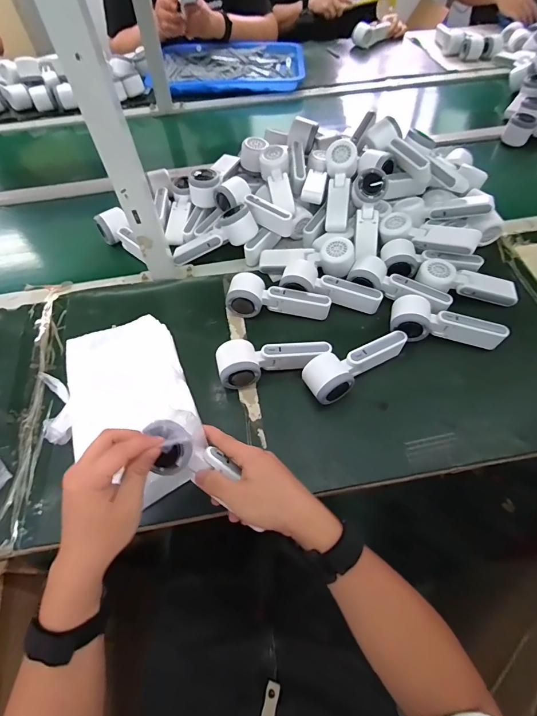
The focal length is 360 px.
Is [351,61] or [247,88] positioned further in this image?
[351,61]

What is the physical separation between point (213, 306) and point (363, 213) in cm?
31.8

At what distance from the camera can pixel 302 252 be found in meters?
0.639

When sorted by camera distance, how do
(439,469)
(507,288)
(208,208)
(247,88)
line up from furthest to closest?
(247,88)
(208,208)
(507,288)
(439,469)

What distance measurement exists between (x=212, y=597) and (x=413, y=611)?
390mm

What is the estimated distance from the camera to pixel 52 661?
0.289 meters

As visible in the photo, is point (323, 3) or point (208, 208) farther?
point (323, 3)

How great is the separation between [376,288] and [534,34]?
3.895 feet

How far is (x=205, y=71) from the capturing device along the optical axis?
1096 mm

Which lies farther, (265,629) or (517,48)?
(517,48)

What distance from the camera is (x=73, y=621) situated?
0.978ft

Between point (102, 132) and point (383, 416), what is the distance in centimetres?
52.6

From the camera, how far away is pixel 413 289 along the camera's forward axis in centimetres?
58.2

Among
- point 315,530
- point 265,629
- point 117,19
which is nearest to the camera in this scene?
point 315,530

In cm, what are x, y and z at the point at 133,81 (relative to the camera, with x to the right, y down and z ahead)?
(-38.8, -79.2, 103.0)

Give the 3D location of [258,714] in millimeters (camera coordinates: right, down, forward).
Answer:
(-12, 435, 439)

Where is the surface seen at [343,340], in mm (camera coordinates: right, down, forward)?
(125, -29, 603)

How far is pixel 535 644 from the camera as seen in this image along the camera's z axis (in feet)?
1.616

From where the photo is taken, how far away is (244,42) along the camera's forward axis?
46.86 inches

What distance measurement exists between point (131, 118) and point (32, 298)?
2.249 ft

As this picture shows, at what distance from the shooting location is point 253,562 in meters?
0.591

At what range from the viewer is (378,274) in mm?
602

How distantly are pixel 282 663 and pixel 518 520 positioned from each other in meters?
0.720
